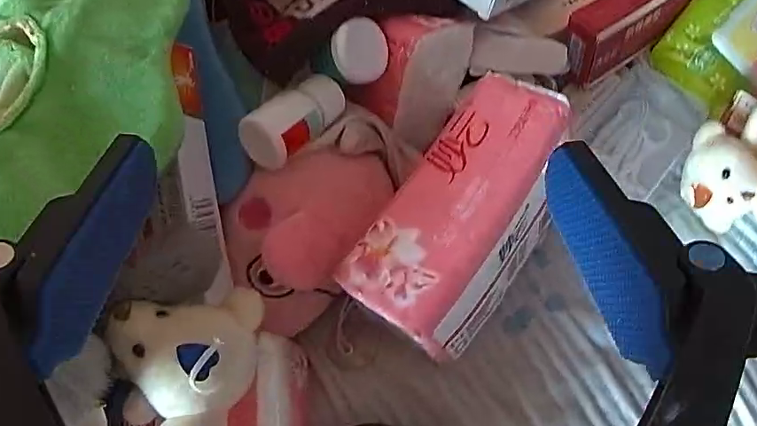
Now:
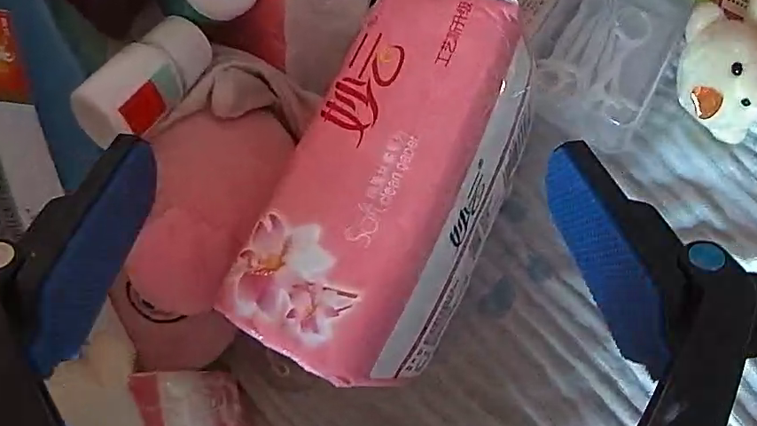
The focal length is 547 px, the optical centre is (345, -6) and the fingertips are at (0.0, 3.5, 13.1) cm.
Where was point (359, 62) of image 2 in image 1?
[457, 128]
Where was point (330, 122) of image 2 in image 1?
[432, 165]
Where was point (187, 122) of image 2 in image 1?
[318, 153]
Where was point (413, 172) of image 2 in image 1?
[483, 204]
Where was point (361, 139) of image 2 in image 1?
[452, 178]
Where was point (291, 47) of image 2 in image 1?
[399, 111]
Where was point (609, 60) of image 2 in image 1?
[633, 156]
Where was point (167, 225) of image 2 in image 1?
[292, 224]
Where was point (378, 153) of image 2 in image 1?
[462, 188]
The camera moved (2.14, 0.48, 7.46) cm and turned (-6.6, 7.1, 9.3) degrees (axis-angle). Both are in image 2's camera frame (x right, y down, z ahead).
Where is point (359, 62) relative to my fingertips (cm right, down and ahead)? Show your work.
Match in image 1: (457, 128)
Lens distortion: too large to triangulate
Depth ≈ 15.6 cm
Right of the camera = (x - centre x) * depth / focal length = (359 - 345) * 15.6 / 547 = 0.4 cm
Down from the camera = (y - centre y) * depth / focal length = (62 - (-6)) * 15.6 / 547 = 1.9 cm
Offset = (right, down, depth) - fingertips = (0.4, 1.9, 15.6) - (0.0, 3.5, 13.1) = (0.4, -1.6, 2.5) cm
Would the fingertips close on that exact spot? no
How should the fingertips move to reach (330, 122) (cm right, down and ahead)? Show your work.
Match in image 1: (432, 165)
Lens distortion: too large to triangulate
Depth ≈ 14.7 cm
Right of the camera = (x - centre x) * depth / focal length = (330 - 345) * 14.7 / 547 = -0.4 cm
Down from the camera = (y - centre y) * depth / focal length = (122 - (-6)) * 14.7 / 547 = 3.4 cm
Offset = (right, down, depth) - fingertips = (-0.4, 3.4, 14.7) - (0.0, 3.5, 13.1) = (-0.4, -0.1, 1.6) cm
Would the fingertips close on that exact spot? no
